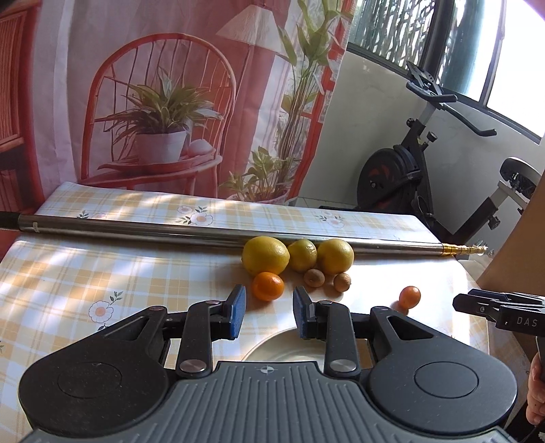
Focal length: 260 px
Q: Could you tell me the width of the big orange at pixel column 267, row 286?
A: I'd say 39mm.
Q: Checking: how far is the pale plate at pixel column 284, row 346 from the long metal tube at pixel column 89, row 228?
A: About 309mm apart.
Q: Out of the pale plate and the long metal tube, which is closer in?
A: Going with the pale plate.
